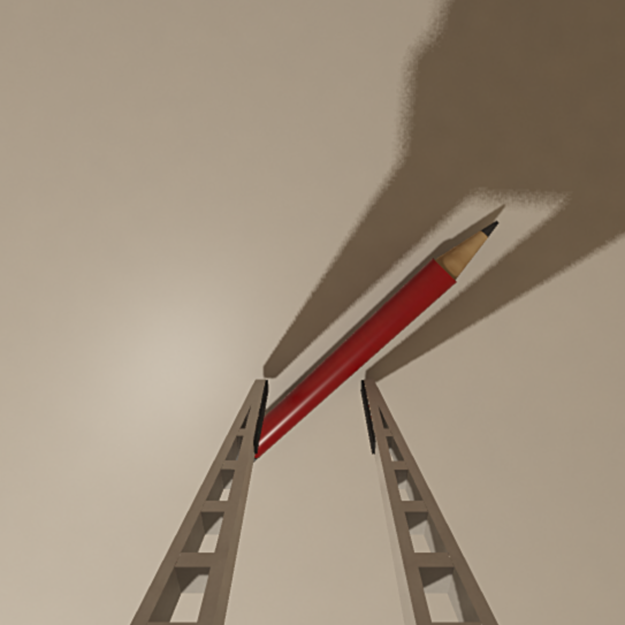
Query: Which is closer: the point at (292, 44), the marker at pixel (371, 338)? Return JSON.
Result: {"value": "point at (292, 44)"}
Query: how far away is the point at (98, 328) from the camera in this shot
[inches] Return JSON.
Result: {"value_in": 5.6}
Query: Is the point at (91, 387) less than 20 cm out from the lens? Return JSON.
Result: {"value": true}
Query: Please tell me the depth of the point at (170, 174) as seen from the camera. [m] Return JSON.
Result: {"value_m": 0.119}
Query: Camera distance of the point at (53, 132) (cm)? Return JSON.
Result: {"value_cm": 11.5}
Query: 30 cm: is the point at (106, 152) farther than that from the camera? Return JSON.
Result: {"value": false}
